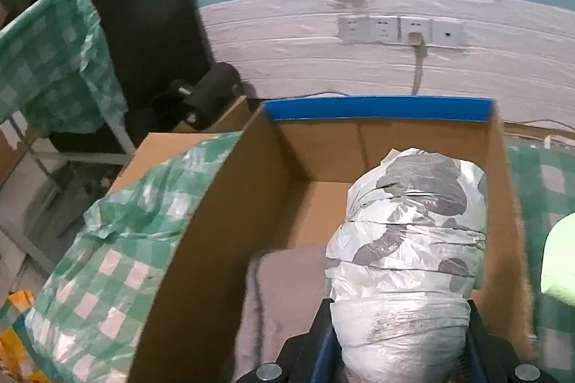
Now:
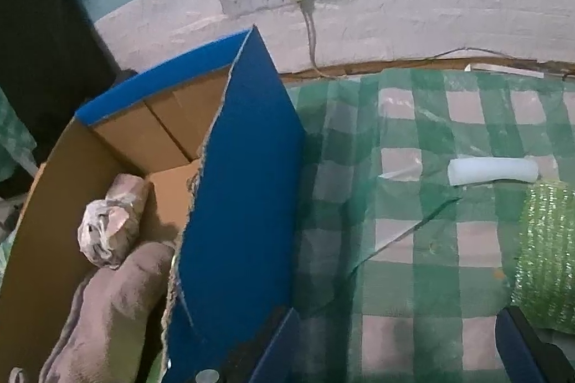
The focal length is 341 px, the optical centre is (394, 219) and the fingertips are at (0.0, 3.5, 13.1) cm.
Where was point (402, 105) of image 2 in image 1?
[556, 181]
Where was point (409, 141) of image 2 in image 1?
[563, 211]
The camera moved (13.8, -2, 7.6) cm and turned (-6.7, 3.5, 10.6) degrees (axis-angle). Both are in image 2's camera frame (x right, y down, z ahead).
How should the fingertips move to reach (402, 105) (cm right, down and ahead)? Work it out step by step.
Same point in image 1: (556, 181)
Lens distortion: too large to triangulate
Depth ≈ 27.7 cm
Right of the camera ≈ 0.7 cm
Down from the camera ≈ -9.7 cm
Offset = (right, down, depth) − fingertips = (0.7, -9.7, 27.7) − (0.0, 3.5, 13.1) = (0.7, -13.2, 14.6) cm
Between the fingers? no
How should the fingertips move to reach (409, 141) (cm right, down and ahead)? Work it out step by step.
Same point in image 1: (563, 211)
Lens distortion: too large to triangulate
Depth ≈ 25.9 cm
Right of the camera = (x − centre x) × depth ÷ focal length = (409 − 394) × 25.9 ÷ 341 = 1.1 cm
Down from the camera = (y − centre y) × depth ÷ focal length = (141 − 219) × 25.9 ÷ 341 = -5.9 cm
Offset = (right, down, depth) − fingertips = (1.1, -5.9, 25.9) − (0.0, 3.5, 13.1) = (1.1, -9.4, 12.8) cm
Between the fingers? no
